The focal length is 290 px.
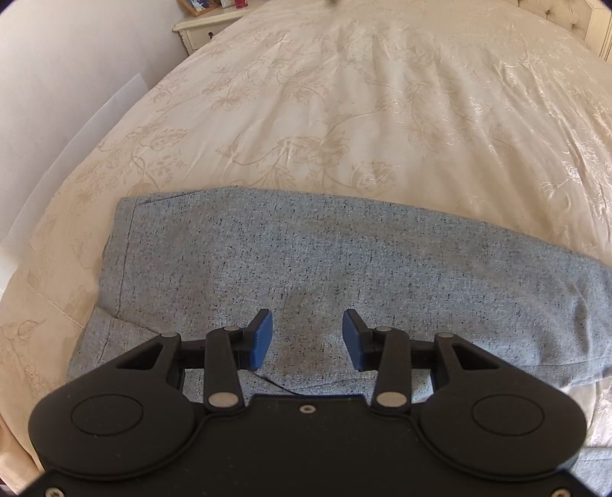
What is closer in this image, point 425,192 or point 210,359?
point 210,359

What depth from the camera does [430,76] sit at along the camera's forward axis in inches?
16.16

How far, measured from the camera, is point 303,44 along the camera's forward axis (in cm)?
49.8

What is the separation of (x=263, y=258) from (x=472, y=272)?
0.652ft

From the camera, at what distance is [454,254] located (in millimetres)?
249

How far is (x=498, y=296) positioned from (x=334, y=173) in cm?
22.0

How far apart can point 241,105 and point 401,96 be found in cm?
25.1

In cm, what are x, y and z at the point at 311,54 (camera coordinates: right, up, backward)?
(0.5, 39.0, -47.0)

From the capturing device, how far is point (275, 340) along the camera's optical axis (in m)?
0.227

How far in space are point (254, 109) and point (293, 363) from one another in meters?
0.357

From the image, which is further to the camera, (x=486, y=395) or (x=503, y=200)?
(x=503, y=200)

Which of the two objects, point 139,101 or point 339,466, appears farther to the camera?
point 139,101

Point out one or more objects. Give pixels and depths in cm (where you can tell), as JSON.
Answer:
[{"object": "cream floral bedspread", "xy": [363, 114], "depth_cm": 36.3}, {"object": "tufted headboard", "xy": [574, 15]}, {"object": "nightstand", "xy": [202, 27], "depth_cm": 97.5}]

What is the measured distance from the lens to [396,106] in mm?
369

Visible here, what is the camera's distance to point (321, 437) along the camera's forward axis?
50 mm

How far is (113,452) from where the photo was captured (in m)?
0.036

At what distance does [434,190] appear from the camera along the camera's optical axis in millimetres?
295

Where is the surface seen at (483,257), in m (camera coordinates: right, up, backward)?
(0.171, -0.007, -0.245)
